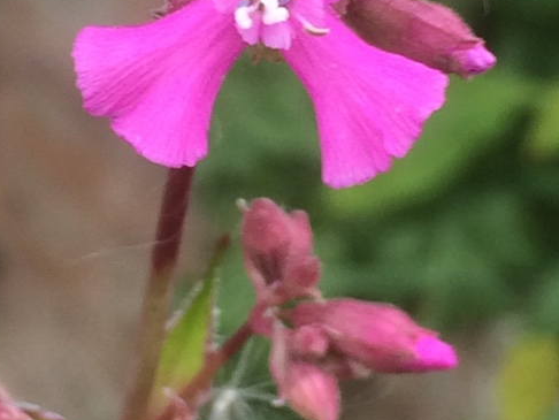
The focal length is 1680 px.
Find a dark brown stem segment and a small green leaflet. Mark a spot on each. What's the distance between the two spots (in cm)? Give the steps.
Dark brown stem segment: at (157, 303), depth ~ 8.7 cm
Small green leaflet: at (189, 336), depth ~ 9.2 cm
Difference across the image ~ 0.3 cm
Depth difference = 9.2 - 8.7 = 0.5 cm
Total distance = sqrt(difference across the image**2 + depth difference**2) = sqrt(0.3**2 + 0.5**2) = 0.6 cm
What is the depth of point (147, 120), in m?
0.077
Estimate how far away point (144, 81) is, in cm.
7.8
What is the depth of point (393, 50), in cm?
8.1
